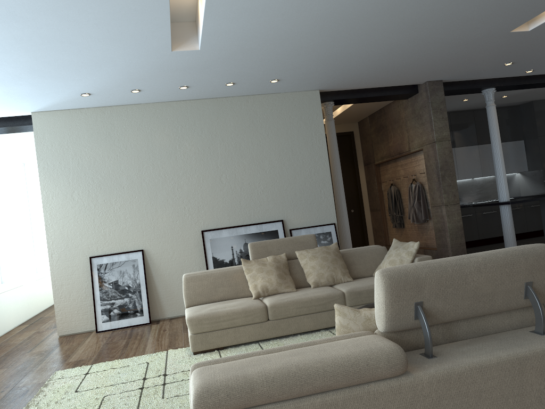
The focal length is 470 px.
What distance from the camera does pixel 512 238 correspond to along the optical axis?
8.05m

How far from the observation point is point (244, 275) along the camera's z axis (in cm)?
512

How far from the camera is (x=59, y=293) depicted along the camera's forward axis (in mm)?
6235

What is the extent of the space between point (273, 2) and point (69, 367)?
12.8 ft

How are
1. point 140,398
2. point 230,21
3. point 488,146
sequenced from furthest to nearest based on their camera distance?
1. point 488,146
2. point 230,21
3. point 140,398

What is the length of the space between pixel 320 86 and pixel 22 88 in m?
3.87

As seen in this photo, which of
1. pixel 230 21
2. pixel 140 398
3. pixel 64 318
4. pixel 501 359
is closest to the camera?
pixel 501 359

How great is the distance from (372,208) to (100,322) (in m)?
6.08

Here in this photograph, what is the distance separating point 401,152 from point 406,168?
0.32 m

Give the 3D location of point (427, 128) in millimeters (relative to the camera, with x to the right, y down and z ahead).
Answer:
(2491, -1218, 7579)

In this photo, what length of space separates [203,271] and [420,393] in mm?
3830

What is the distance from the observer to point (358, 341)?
5.82ft

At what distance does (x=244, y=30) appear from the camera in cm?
449

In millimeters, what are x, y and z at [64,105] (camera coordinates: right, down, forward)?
(-2723, -1293, 6183)

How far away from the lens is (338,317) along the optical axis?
2.03 meters

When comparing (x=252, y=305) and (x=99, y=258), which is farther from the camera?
(x=99, y=258)

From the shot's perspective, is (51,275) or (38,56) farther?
(51,275)

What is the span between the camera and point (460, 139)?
34.4 ft

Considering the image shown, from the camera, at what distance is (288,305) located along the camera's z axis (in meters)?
4.57

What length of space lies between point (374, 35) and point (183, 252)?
12.2 ft

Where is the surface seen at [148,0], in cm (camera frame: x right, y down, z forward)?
(-97, -159, 368)

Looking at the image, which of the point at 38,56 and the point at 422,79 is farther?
the point at 422,79

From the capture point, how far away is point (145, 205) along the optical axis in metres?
6.50
